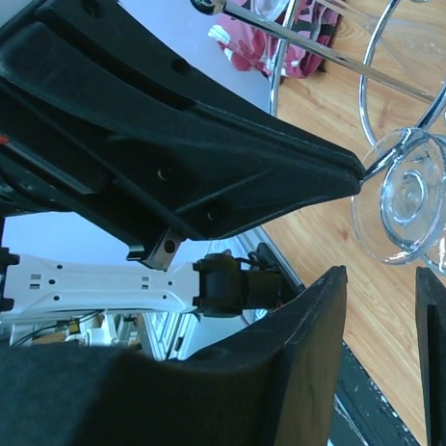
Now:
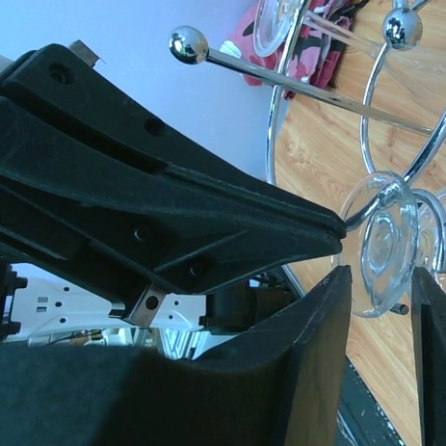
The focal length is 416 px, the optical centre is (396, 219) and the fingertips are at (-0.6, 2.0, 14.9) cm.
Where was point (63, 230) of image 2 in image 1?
[91, 164]
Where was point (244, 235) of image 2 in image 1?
[266, 175]
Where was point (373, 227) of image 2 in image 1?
[394, 178]
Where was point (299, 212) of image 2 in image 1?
[322, 151]
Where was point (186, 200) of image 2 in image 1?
[215, 136]
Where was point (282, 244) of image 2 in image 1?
[303, 185]
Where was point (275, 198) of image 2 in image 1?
[300, 138]
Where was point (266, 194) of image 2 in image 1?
[290, 134]
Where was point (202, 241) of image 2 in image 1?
[224, 182]
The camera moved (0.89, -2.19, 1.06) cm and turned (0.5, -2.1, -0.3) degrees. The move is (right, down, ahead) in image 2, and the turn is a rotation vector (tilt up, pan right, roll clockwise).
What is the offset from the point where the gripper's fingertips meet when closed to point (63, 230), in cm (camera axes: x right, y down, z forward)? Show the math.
Match in image 1: (91, 164)
Lens distortion: small
Without the rotation = (91, 164) rotated by (-0.5, 2.1, 0.3) degrees = (114, 168)
Disparity in y = 168 − 230 = -62 px
Pixels from centre = 168 − 219 = -51 px
Depth = (focal length × move down − pixels from centre × move ahead) ÷ disparity = (416 × (-2.19) − (-51) × 1.06) ÷ (-62) = (-911.04 − (-54.06)) ÷ (-62) = -856.98 ÷ (-62) = 13.8 cm
Right of the camera ≈ -11.2 cm
Down from the camera ≈ 0.4 cm
Offset = (right, down, depth) − fingertips = (-11.2, 0.4, 13.8) − (-0.6, 2.0, 14.9) = (-10.6, -1.6, -1.1) cm
Would the fingertips close on that exact spot? no
